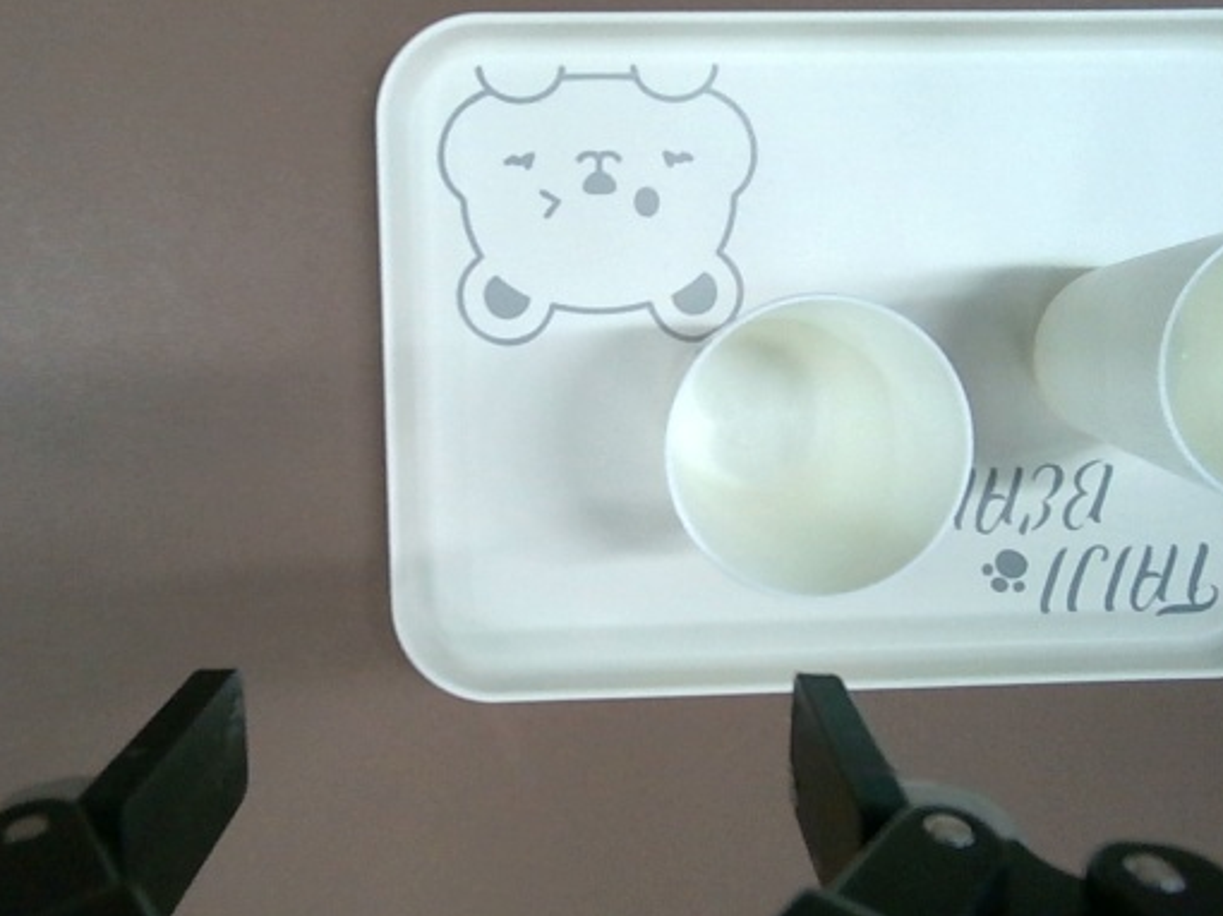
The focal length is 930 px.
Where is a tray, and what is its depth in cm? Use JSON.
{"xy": [607, 183], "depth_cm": 30.4}
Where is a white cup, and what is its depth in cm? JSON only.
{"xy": [821, 423], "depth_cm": 31.1}
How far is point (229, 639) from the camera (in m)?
0.31
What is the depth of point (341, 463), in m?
0.31
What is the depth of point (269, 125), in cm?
30.2
